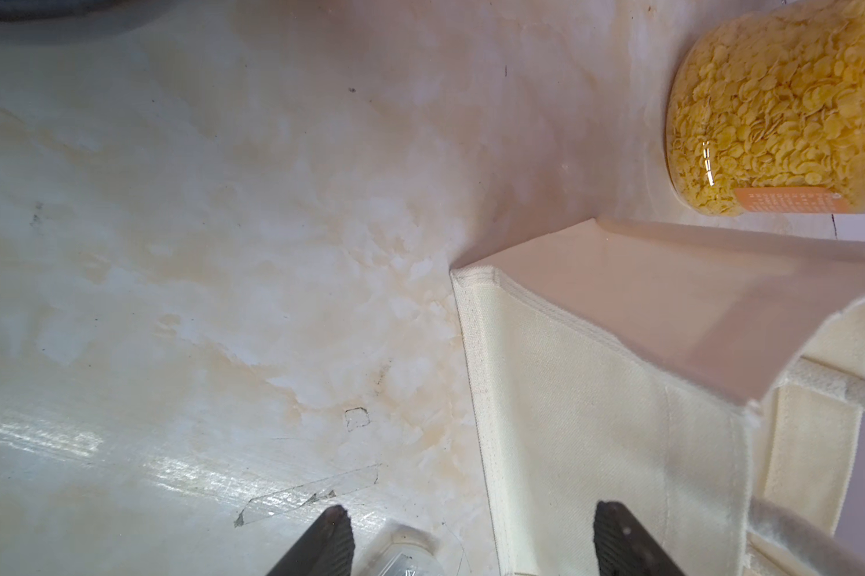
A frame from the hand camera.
**Question:** Tell me the sideways distance I'd have to cover to line up with the jar at [837, 110].
Options: left 21 cm | right 21 cm
**Answer:** right 21 cm

**Question:** Using the camera on my hand, how far up or down is the jar at [837, 110] from where I point?
Options: down 8 cm | up 8 cm
**Answer:** up 8 cm

**Question:** Forward distance along the tool axis, fingertips to the jar at [837, 110]?
Options: 6 cm | 3 cm | 18 cm | 10 cm
**Answer:** 18 cm

